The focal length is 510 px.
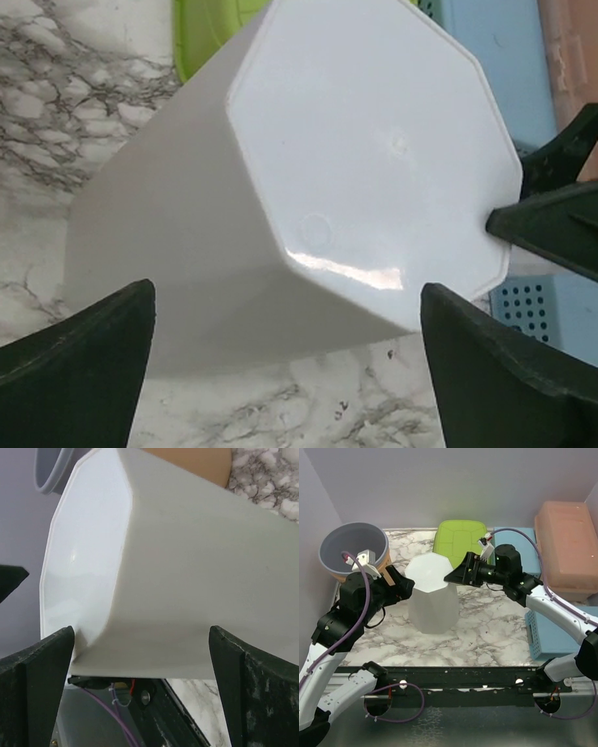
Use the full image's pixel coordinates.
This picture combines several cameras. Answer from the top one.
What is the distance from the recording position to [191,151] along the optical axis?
8.72 inches

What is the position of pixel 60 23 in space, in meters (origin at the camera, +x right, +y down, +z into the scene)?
(-0.210, -0.178, 0.454)

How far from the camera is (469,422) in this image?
0.10 m

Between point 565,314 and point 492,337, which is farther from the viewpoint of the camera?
point 565,314

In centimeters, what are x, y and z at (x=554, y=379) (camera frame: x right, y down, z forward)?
(3.9, 2.4, 7.7)

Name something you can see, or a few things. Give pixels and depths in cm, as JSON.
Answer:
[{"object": "tub", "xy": [371, 158], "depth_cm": 21.4}]

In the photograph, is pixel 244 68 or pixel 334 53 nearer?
pixel 244 68

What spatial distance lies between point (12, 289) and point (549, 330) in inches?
21.52

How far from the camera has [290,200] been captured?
0.19 m

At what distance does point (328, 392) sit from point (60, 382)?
43.7cm

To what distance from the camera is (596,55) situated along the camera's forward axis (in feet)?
2.08

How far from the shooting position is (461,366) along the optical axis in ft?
0.36

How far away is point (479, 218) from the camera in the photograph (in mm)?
238

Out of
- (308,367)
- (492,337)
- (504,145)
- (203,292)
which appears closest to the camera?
(492,337)

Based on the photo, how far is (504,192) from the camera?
0.25 m

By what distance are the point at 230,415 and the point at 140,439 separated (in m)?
0.08

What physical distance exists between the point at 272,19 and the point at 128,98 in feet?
1.00

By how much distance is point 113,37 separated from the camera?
0.47 meters
